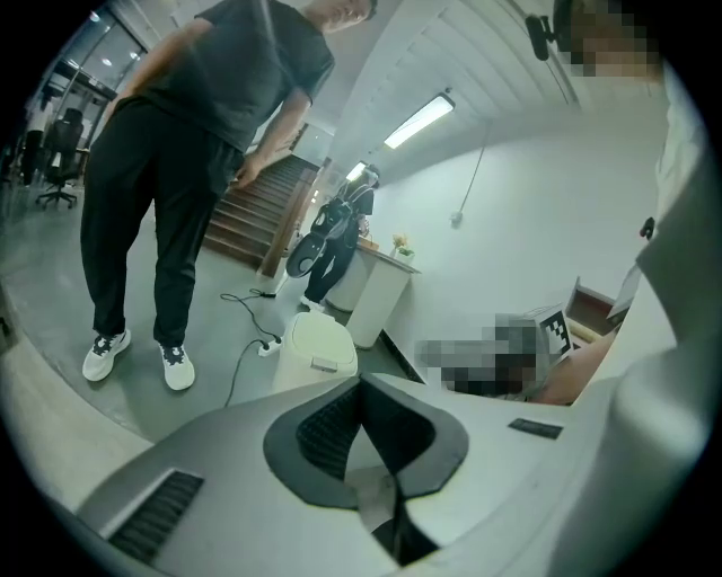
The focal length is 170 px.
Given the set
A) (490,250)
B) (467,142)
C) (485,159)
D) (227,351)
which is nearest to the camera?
(227,351)

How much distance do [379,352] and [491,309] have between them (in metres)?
0.982

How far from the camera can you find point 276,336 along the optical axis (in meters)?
0.968

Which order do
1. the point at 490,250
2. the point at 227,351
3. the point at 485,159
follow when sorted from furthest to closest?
the point at 485,159 → the point at 490,250 → the point at 227,351

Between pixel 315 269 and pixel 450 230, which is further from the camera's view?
pixel 315 269

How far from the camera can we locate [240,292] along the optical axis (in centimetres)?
131.1

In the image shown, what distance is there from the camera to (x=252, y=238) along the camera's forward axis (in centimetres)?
208.6

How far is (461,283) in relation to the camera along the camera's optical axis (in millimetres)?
1165

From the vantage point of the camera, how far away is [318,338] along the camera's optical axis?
1.661 ft

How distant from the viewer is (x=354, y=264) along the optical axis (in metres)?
1.869

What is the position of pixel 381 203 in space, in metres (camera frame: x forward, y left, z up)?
(3.154, -0.386, 1.680)

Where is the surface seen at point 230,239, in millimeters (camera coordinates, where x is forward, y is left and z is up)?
(1973, 1825, 676)

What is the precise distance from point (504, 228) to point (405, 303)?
3.524 ft

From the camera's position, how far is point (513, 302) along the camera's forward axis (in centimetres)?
79.4

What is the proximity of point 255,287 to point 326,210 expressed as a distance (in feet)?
3.388

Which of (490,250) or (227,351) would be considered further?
(490,250)

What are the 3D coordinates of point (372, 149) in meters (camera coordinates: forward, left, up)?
(2.833, -0.208, 2.767)

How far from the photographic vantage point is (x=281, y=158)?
14.822 feet

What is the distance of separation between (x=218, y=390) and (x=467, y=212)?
79.24 inches

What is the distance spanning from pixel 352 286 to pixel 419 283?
0.743m

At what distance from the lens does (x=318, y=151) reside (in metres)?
5.247

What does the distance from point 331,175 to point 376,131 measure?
2.766 meters
